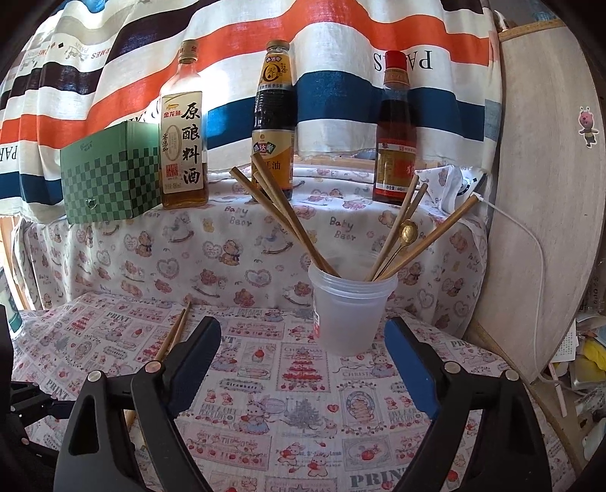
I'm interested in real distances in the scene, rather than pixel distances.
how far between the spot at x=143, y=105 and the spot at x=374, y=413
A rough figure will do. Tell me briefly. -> Close to 22 inches.
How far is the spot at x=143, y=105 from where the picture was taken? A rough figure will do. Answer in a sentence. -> It's about 11 inches away.
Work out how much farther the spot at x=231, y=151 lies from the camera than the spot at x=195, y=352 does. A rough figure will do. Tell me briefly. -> 9 inches behind.
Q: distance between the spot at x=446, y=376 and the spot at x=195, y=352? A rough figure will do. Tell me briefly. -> ~4 inches
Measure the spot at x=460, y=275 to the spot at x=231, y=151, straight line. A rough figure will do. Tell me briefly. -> Roughly 16 inches.
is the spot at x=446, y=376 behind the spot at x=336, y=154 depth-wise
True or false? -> False.
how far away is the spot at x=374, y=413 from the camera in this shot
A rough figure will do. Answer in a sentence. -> The camera is 7 inches from the spot at x=374, y=413.
